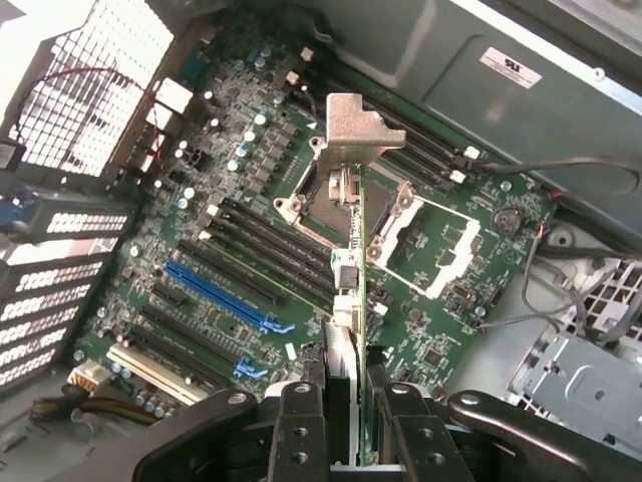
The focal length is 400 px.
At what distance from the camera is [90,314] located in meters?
0.324

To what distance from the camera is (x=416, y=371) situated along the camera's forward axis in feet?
1.047

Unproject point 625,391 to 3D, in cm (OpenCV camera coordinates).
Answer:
(18.6, 8.8, 23.7)

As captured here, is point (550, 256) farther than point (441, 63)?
Yes

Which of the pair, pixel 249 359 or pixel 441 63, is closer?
pixel 441 63

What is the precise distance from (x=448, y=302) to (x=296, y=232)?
0.134 meters

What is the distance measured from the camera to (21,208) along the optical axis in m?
0.207

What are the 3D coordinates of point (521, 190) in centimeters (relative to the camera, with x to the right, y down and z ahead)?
(15.9, -4.4, 31.0)

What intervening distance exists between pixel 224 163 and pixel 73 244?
121 millimetres

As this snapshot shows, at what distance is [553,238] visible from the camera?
1.065ft

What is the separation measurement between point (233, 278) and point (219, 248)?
37 millimetres

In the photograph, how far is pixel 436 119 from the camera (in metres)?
0.306

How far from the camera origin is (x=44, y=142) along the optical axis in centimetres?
21.6

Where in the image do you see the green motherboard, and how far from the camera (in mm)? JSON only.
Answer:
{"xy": [240, 200], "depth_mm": 314}

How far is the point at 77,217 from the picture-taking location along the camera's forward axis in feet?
0.806

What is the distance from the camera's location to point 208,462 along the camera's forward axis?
92mm

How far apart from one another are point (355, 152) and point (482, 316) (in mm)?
237

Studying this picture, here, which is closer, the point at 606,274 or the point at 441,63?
the point at 441,63
